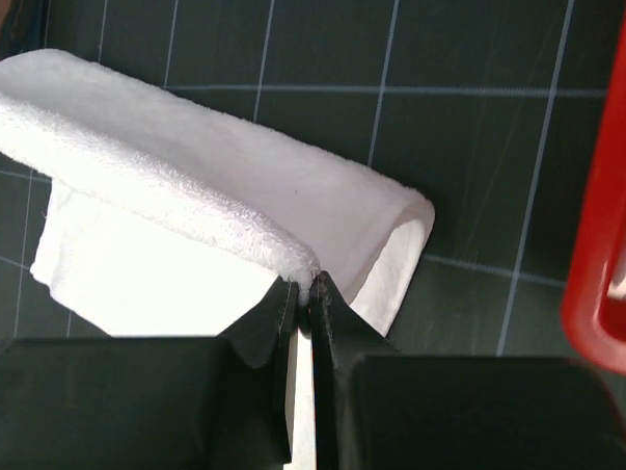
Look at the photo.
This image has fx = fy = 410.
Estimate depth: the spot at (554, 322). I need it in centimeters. 23.4 cm
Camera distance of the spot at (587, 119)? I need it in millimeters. 226 mm
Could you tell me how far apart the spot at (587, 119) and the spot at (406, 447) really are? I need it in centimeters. 25.7 cm
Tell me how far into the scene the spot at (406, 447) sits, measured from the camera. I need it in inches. 1.2 in
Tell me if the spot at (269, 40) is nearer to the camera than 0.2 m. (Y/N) N
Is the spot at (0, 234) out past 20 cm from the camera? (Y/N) Y
